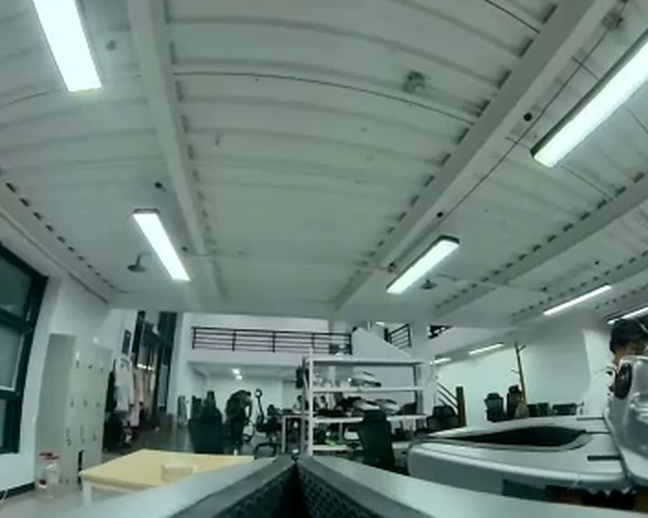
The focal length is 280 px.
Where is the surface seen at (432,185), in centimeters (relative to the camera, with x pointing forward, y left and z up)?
(220.6, -86.1, 59.8)

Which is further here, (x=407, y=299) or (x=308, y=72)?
(x=407, y=299)

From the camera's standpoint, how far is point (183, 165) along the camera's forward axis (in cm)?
174.7

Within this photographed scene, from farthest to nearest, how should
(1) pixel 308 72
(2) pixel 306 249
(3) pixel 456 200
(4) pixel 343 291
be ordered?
(4) pixel 343 291, (2) pixel 306 249, (3) pixel 456 200, (1) pixel 308 72

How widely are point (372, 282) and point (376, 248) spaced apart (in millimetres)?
636

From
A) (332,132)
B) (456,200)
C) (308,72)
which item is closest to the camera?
(308,72)

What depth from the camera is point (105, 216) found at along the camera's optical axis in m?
2.270

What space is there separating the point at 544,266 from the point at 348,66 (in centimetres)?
347.5

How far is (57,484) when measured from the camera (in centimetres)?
141.0

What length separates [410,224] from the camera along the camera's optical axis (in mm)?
2520

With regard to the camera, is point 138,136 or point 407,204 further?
point 407,204

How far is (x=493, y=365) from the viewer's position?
6012 millimetres

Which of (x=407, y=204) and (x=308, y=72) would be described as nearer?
(x=308, y=72)

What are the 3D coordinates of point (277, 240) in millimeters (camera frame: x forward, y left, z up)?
(2912, 483, 200)

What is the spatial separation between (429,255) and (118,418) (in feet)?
16.007

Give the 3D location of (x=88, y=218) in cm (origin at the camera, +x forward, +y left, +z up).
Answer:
(225.2, 230.4, 52.1)

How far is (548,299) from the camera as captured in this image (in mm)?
4501

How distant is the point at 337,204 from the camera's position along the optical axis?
2.464 m

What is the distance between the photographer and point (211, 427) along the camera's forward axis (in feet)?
7.082

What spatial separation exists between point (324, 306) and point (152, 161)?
3.240 m

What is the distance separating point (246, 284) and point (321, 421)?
7.009 ft

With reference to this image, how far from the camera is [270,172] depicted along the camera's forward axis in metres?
2.109

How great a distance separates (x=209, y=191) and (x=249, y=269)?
4.689 feet
